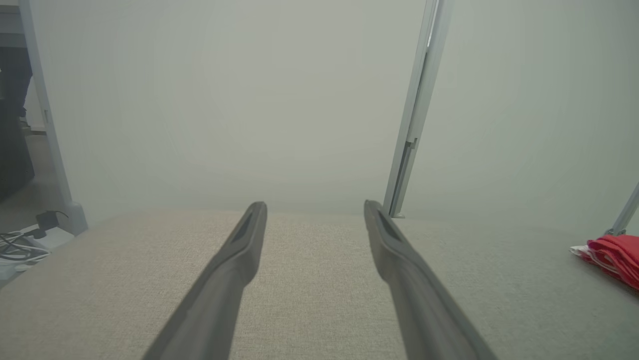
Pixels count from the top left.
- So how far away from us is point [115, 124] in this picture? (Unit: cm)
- 61.5 centimetres
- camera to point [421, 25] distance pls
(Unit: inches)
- 24.7 inches
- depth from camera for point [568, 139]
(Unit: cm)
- 76.7 centimetres
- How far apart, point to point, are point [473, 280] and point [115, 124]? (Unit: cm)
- 84.6 centimetres
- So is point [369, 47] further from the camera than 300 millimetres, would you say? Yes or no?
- yes
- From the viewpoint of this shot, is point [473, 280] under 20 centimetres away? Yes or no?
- no
